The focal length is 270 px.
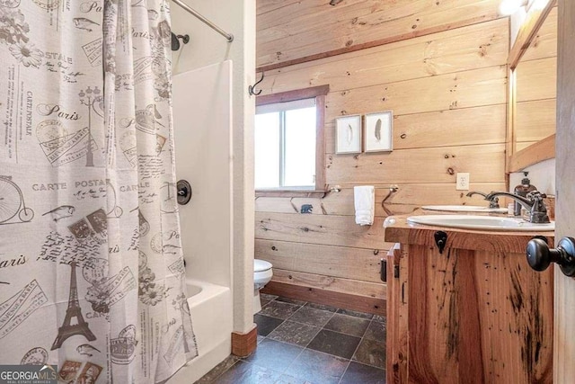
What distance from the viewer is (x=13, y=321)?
2.32 feet

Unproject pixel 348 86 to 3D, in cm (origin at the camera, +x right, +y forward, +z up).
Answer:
(49, 219, 84)

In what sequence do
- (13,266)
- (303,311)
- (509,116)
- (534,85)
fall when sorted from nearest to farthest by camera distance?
(13,266), (534,85), (509,116), (303,311)

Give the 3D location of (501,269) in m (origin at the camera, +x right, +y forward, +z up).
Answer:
(0.60, 0.77, -0.22)

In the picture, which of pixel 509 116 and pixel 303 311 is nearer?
pixel 509 116

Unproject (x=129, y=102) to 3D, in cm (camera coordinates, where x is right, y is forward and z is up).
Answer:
(-54, 94, 30)

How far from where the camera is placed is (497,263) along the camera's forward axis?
773 millimetres

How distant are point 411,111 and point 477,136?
1.49 ft

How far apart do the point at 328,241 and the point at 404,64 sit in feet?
4.82

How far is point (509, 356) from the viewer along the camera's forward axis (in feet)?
2.48

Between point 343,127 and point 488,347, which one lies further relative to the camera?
point 343,127

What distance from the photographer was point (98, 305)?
2.80 ft

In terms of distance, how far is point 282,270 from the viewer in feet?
8.01

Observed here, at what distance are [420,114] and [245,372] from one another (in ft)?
6.47

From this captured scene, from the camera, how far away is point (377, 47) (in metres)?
2.11

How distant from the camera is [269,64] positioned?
8.16 ft

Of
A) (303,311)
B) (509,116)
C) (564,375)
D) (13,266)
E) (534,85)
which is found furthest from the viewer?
(303,311)

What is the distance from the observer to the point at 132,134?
940 millimetres

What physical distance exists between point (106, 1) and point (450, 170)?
205cm

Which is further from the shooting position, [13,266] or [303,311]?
[303,311]

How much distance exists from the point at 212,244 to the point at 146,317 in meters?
0.64

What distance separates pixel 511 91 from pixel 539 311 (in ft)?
4.90

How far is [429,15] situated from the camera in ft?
6.43
